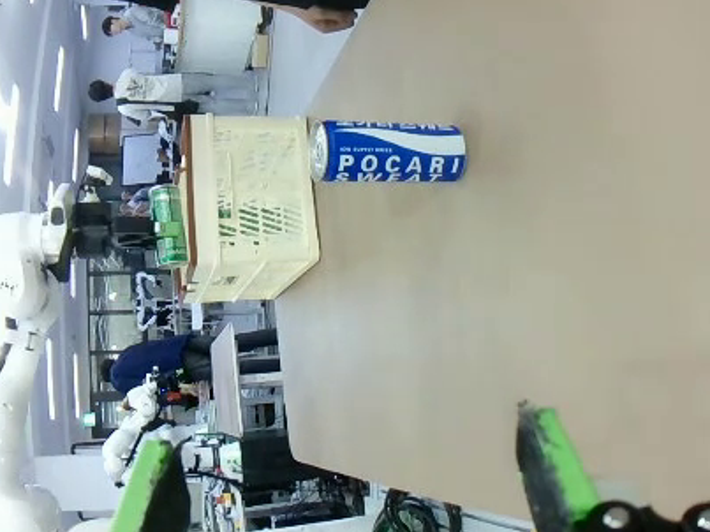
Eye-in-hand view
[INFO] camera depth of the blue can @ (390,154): 514 millimeters
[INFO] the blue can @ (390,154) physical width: 48 millimeters
